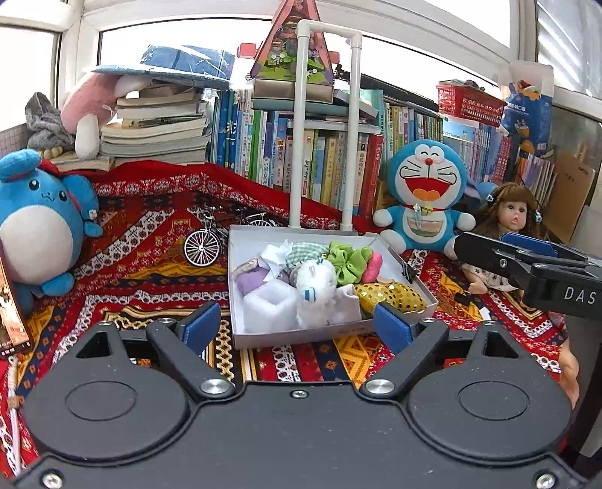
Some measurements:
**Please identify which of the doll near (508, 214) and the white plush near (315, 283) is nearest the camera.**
the white plush

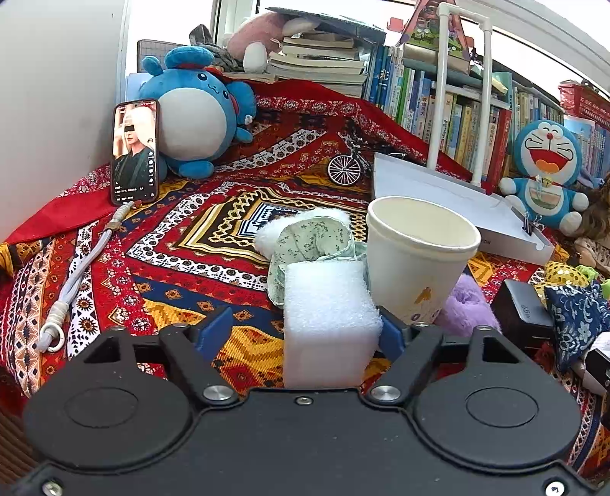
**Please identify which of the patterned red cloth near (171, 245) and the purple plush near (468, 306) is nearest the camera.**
the purple plush

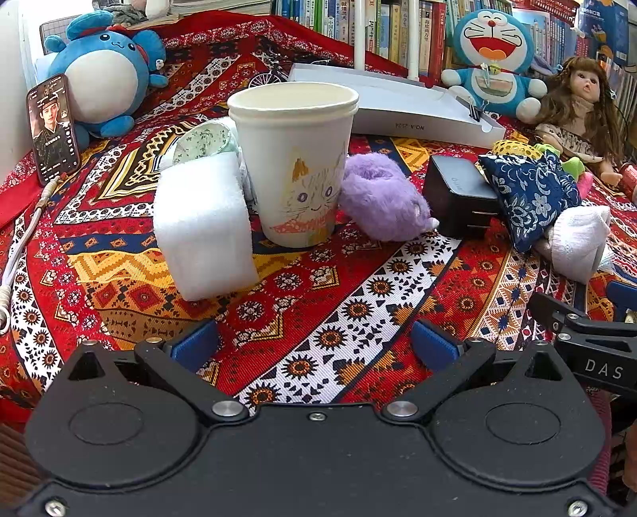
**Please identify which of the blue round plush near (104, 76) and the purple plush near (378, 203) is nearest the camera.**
the purple plush

